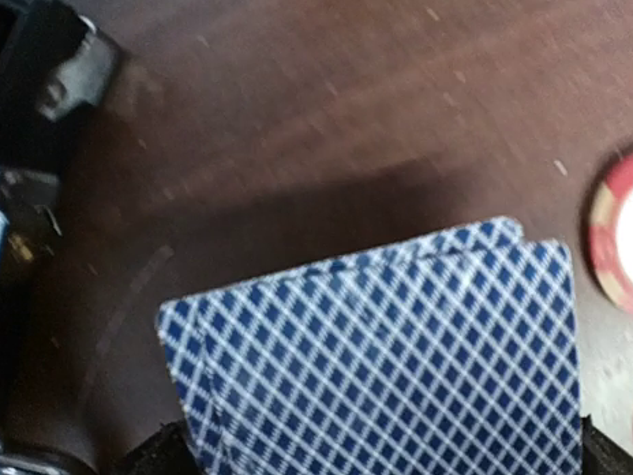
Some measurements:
Query: How far is point x=57, y=32 from me, looking through this camera in cm? Leave out the unit.
Result: 7.2
Query: How far is point x=329, y=361 from where the picture was taken in cm? Leave out the unit.
Result: 6.9
Query: hey which is further back, point x=468, y=339 or point x=187, y=290
Result: point x=187, y=290
Query: Give me the depth of point x=102, y=455. [cm] Leave out the unit.
Result: 10.5
Query: Work out how far point x=47, y=287 is from the camera's viewpoint. [cm] Leave out the unit.
Result: 10.4
